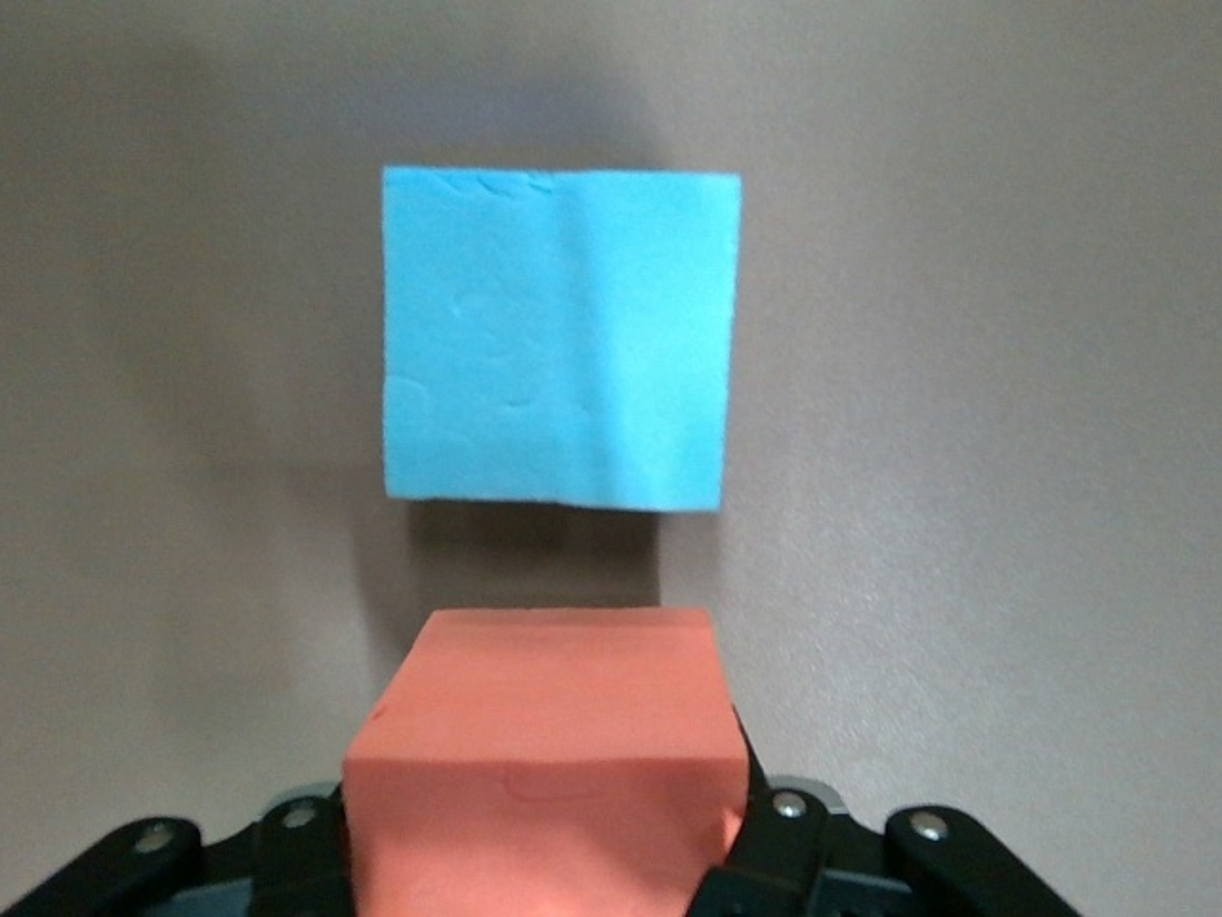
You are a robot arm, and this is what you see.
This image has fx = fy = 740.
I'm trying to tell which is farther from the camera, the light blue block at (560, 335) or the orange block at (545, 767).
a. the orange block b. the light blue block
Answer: b. the light blue block
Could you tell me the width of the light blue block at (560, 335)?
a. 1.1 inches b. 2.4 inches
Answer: b. 2.4 inches
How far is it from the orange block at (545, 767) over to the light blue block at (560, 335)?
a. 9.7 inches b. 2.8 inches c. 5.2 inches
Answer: b. 2.8 inches
